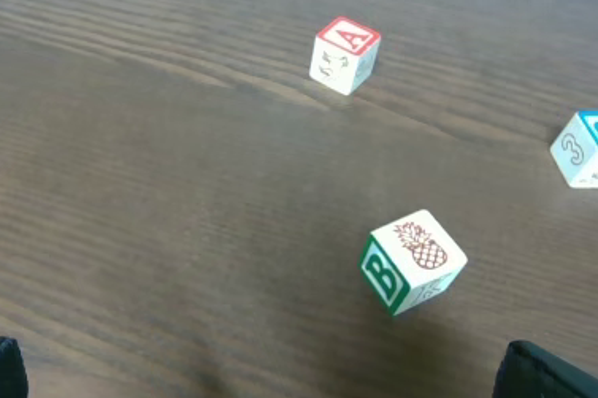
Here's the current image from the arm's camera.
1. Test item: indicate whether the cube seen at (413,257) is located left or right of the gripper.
Right, that's it.
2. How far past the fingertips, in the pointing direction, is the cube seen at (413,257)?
I'd say 10.6 centimeters.
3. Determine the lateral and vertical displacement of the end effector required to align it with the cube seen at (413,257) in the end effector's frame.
You'd move 6.5 centimeters to the right and 4.8 centimeters down.
